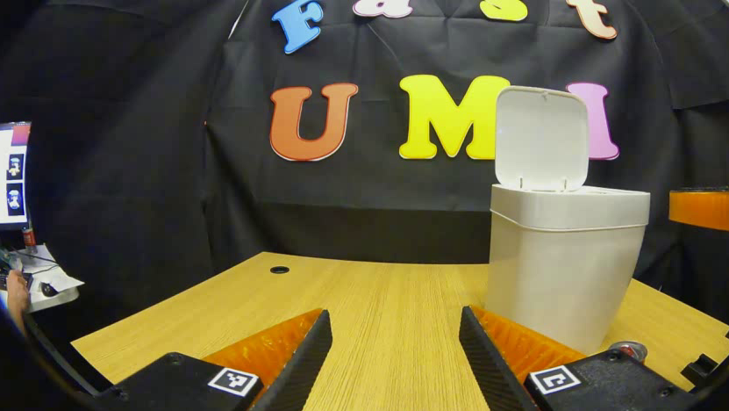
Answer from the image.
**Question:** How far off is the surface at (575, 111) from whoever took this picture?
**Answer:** About 34.1 cm

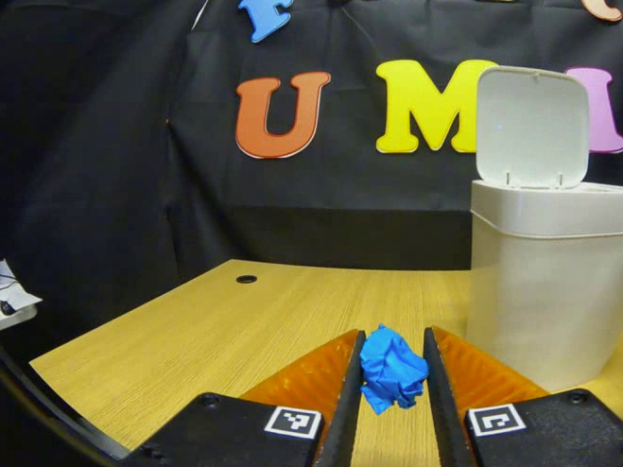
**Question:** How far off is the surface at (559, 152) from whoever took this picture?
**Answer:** About 29.2 cm

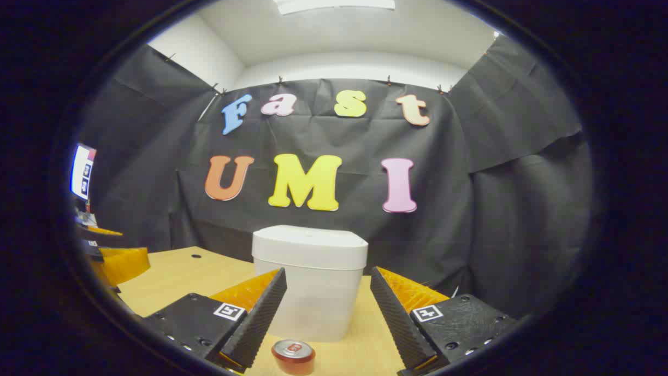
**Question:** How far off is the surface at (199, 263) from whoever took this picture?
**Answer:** About 54.6 cm

